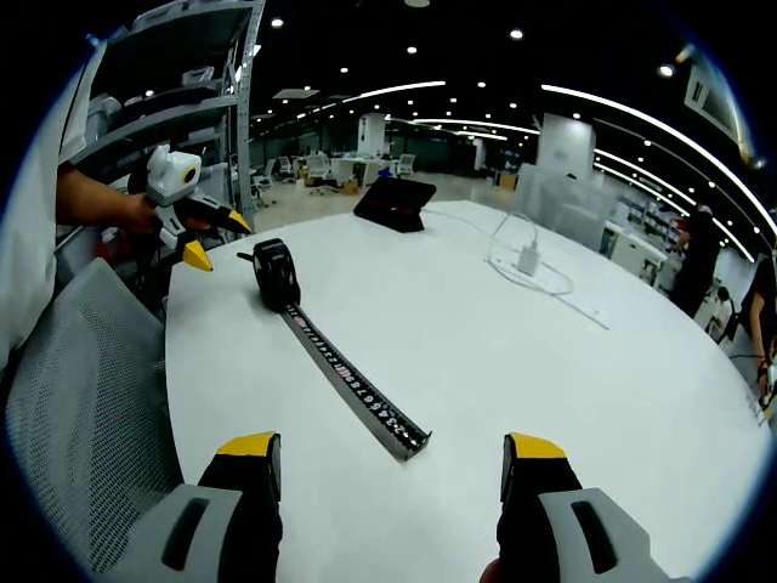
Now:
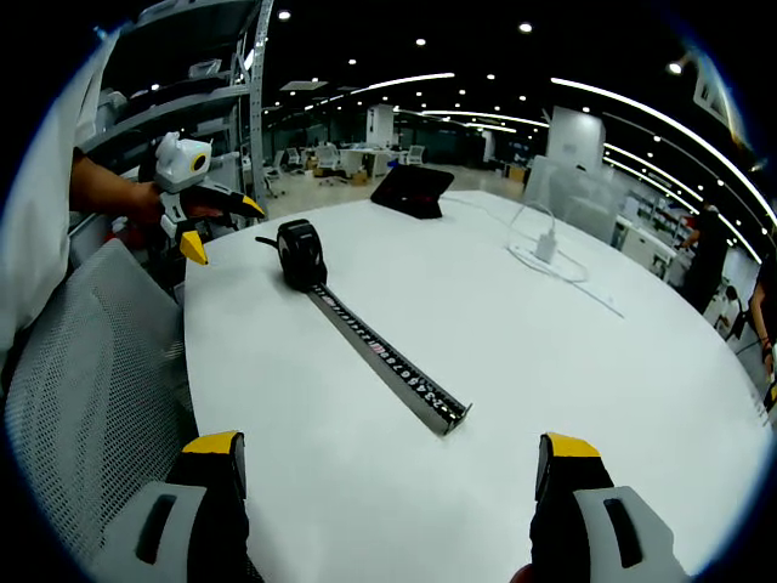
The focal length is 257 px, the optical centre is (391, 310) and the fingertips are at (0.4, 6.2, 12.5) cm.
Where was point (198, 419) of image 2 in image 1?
[175, 437]
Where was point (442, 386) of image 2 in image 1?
[404, 412]
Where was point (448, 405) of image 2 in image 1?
[409, 431]
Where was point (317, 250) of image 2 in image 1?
[289, 271]
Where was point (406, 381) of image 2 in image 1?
[368, 407]
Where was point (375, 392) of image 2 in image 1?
[340, 415]
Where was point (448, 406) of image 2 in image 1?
[409, 432]
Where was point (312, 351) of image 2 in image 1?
[283, 371]
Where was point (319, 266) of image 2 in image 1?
[293, 286]
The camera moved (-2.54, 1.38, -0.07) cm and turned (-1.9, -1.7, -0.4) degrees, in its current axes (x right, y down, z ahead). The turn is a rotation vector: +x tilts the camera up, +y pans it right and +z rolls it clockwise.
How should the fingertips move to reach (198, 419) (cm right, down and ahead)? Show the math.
In image 1: (175, 437)
Lens distortion: too large to triangulate
Depth ≈ 16.4 cm
Right of the camera ≈ -17.1 cm
Down from the camera ≈ 9.6 cm
Offset = (right, down, depth) - fingertips = (-17.1, 9.6, 16.4) - (0.4, 6.2, 12.5) = (-17.5, 3.4, 3.9) cm
Between the fingers? no
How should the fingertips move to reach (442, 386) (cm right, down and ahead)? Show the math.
In image 1: (404, 412)
Lens distortion: small
Without the rotation = (404, 412) rotated by (1.9, 1.7, 0.4) degrees = (411, 403)
Shift in x = 411 - 442 = -31 px
Pixels from centre = 411 - 391 = 20 px
Depth = (focal length * move right - pixels from centre * move ahead) / shift = (257 * (-2.54) - 20 * (-0.07)) / (-31) = (-652.78 - (-1.4)) / (-31) = -651.38 / (-31) = 21.0 cm
Right of the camera ≈ 4.3 cm
Down from the camera ≈ 6.5 cm
Offset = (right, down, depth) - fingertips = (4.3, 6.5, 21.0) - (0.4, 6.2, 12.5) = (3.9, 0.3, 8.5) cm
Between the fingers? no
